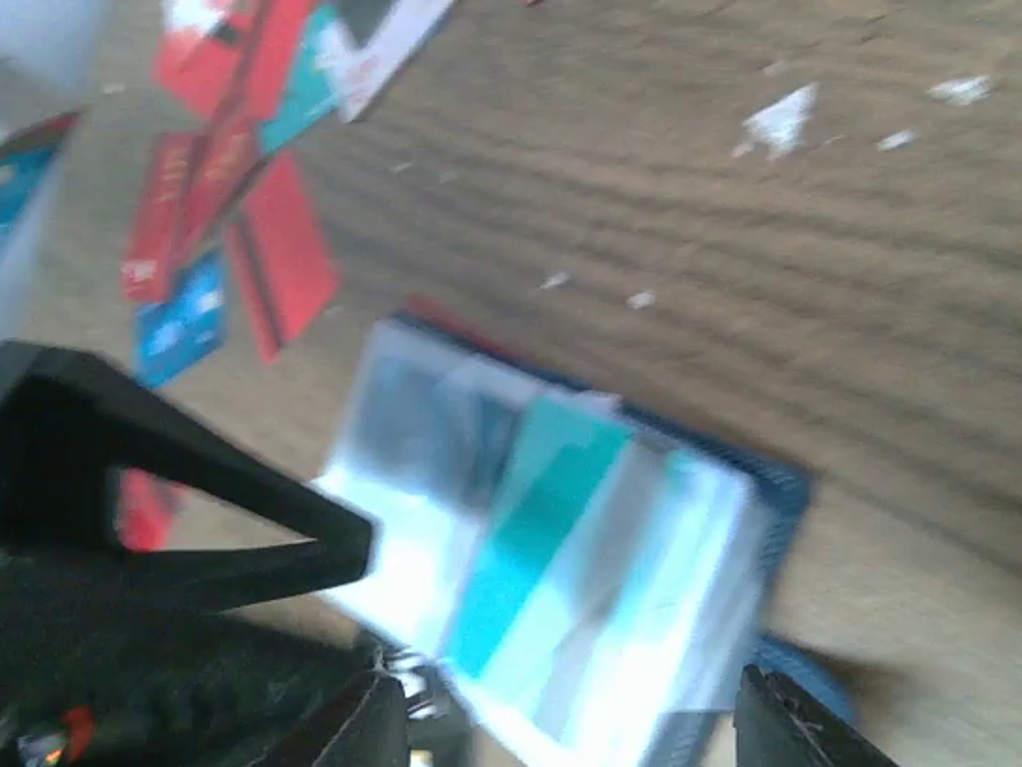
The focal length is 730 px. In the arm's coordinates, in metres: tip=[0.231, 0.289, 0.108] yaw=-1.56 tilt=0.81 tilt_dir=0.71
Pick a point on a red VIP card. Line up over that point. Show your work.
Red VIP card: at (147, 267)
Spot straight below the gripper: (799, 647)
Error right in the picture ≈ -0.343 m
Error up in the picture ≈ 0.178 m
Picture right, in the arm's axes = (cos(yaw), sin(yaw)) = (cos(-1.56), sin(-1.56)) = (0.011, -1.000)
Picture up, in the arm's axes = (-sin(yaw), cos(yaw)) = (1.000, 0.011)
Move = error right · picture right + error up · picture up = -0.343 · (0.011, -1.000) + 0.178 · (1.000, 0.011) = (0.174, 0.345) m
Goal = tip + move = (0.231, 0.289) + (0.174, 0.345) = (0.405, 0.634) m
Distance to move = √(0.174² + 0.345²) = 0.386 m
Lined up before the move (within 0.02 m)? 0.386 ≥ 0.02, so no
